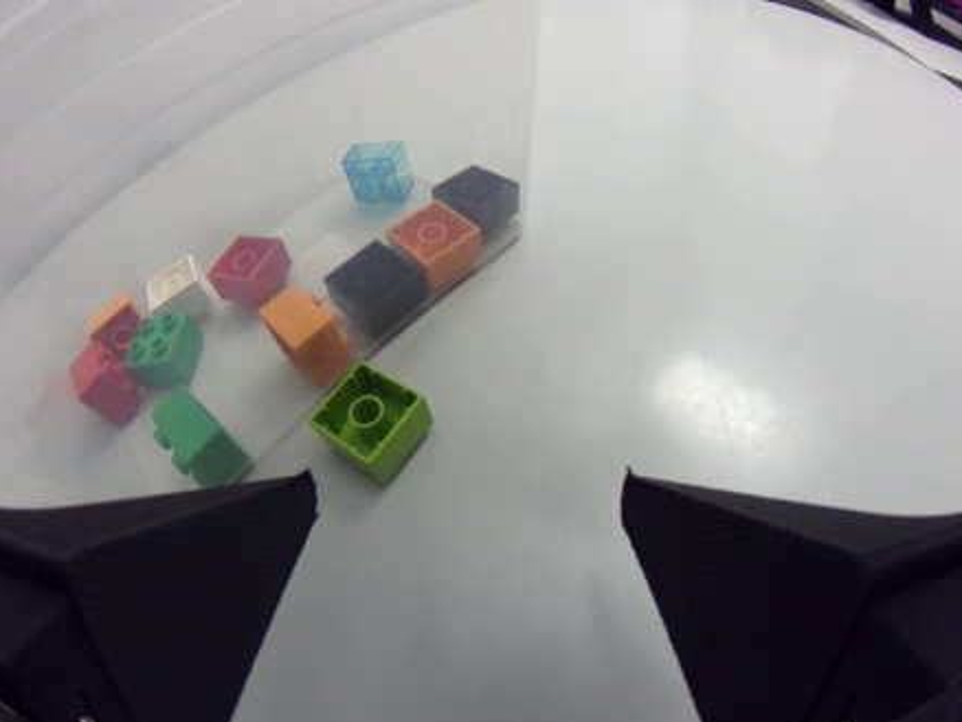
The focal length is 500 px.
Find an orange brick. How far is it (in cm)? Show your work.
Pixel: (435, 238)
Endpoints: (416, 260), (465, 218)
Size in pixels = √((465 - 416)² + (260 - 218)²) = 65 px
True size ≈ 2.8 cm
Distance = focal length × true size / size in pixels = 500 × 2.8 / 65 = 21.5 cm
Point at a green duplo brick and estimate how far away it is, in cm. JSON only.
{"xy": [163, 352], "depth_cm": 12.6}
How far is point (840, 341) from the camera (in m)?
0.185
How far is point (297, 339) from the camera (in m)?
0.171
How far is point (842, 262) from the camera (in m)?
0.213
